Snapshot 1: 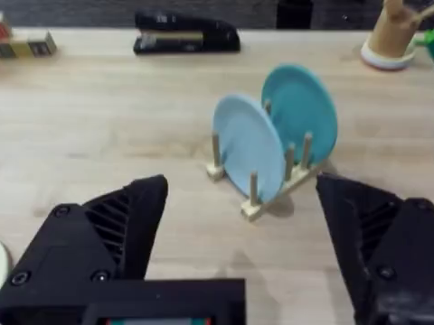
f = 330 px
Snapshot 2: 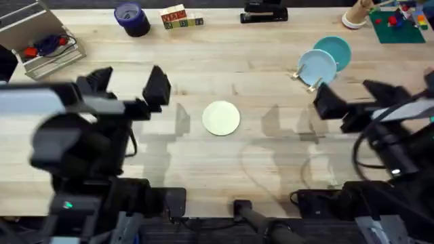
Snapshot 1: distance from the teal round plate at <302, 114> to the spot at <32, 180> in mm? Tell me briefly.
Best guess: 335 millimeters.

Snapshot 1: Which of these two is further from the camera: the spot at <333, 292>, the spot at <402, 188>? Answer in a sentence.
I think the spot at <402, 188>.

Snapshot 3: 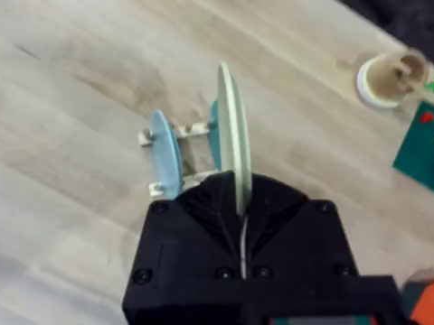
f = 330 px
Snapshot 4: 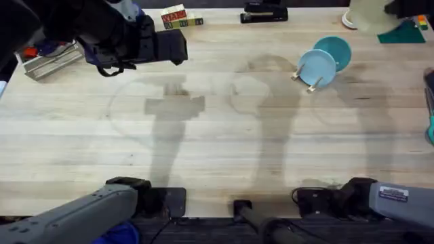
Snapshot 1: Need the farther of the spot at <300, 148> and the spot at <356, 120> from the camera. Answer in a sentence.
It's the spot at <356, 120>.

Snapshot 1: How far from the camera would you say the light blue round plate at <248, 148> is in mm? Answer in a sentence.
It's 340 millimeters away.

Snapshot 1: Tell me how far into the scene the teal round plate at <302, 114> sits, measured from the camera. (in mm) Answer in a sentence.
The camera is 360 millimeters from the teal round plate at <302, 114>.

